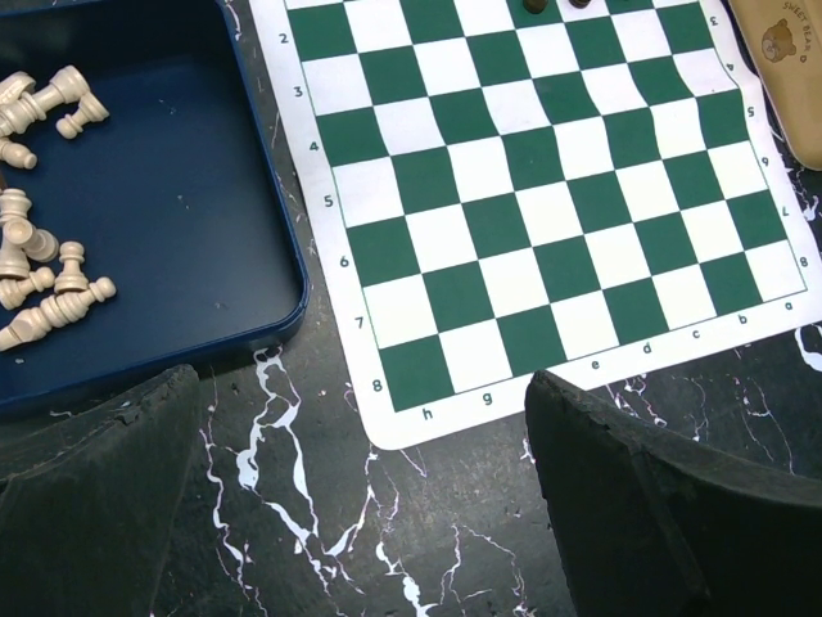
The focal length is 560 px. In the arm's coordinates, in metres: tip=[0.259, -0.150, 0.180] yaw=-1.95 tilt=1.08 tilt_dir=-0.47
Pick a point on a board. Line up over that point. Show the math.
Board: at (559, 225)
Where the gripper would land: (316, 402)
Gap right in the picture ~ 0.151 m
Gap up in the picture ~ 0.111 m
Picture right, in the arm's axes = (cos(yaw), sin(yaw)) = (cos(-1.95), sin(-1.95)) = (-0.370, -0.929)
Picture up, in the arm's axes = (-sin(yaw), cos(yaw)) = (0.929, -0.370)
Move = gap right * picture right + gap up * picture up = 0.151 * (-0.370, -0.929) + 0.111 * (0.929, -0.370) = (0.047, -0.181) m
New position = tip + move = (0.259, -0.150) + (0.047, -0.181) = (0.306, -0.331) m
Length of the move = sqrt(0.047**2 + (-0.181)**2) = 0.187 m
Lined up already (within 0.02 m)? 0.187 >= 0.02, so no
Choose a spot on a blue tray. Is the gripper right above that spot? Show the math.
Blue tray: at (154, 189)
Where the gripper would land: (316, 402)
Gap right in the picture ~ -0.095 m
Gap up in the picture ~ 0.119 m
Picture right, in the arm's axes = (cos(yaw), sin(yaw)) = (cos(-1.95), sin(-1.95)) = (-0.370, -0.929)
Picture up, in the arm's axes = (-sin(yaw), cos(yaw)) = (0.929, -0.370)
Move = gap right * picture right + gap up * picture up = -0.095 * (-0.370, -0.929) + 0.119 * (0.929, -0.370) = (0.146, 0.044) m
New position = tip + move = (0.259, -0.150) + (0.146, 0.044) = (0.405, -0.106) m
Length of the move = sqrt(0.146**2 + 0.044**2) = 0.152 m
Lined up (within 0.02 m)? 0.152 >= 0.02, so no
